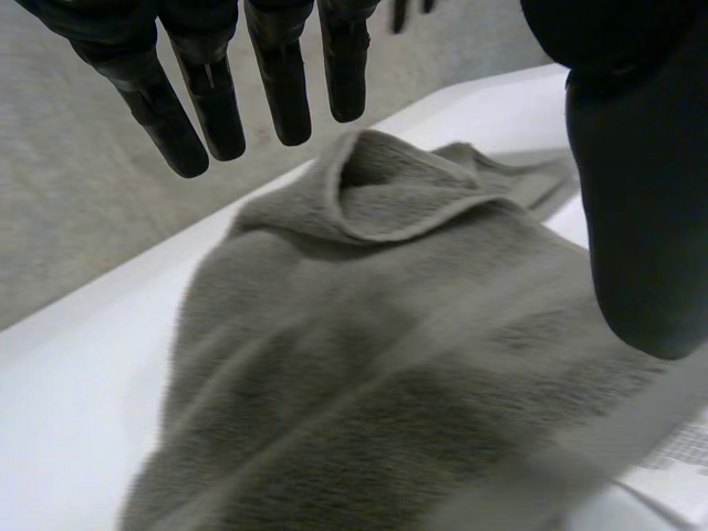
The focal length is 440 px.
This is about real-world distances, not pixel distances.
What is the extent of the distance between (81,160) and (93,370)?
1.046 ft

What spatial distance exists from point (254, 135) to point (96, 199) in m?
0.255

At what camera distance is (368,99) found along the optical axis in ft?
2.727

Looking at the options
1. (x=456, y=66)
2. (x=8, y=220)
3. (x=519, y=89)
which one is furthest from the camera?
(x=456, y=66)

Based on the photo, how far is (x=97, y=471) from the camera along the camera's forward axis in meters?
0.279

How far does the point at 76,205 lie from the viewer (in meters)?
0.571

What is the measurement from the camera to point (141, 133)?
604 mm

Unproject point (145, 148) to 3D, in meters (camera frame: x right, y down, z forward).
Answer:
(-0.296, -0.170, 0.610)

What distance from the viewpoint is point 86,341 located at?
440mm

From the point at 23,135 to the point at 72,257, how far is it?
0.520 feet

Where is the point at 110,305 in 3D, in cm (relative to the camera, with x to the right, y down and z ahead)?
(-28.3, 4.2, 49.9)

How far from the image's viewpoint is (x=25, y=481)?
0.291 m

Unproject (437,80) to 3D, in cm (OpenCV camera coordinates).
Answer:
(17.7, -40.7, 92.9)

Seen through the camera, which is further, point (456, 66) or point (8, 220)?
point (456, 66)

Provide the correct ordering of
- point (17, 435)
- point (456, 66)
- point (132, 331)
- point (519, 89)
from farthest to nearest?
1. point (456, 66)
2. point (519, 89)
3. point (132, 331)
4. point (17, 435)

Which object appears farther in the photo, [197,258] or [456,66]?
[456,66]

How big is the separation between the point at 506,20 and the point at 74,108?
3.124 ft

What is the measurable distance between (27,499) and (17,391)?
15.6cm

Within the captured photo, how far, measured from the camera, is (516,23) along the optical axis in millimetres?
1059

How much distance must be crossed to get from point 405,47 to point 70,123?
614 mm

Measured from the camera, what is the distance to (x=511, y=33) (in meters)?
1.054

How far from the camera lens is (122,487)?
261mm

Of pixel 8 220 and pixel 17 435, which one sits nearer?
pixel 17 435
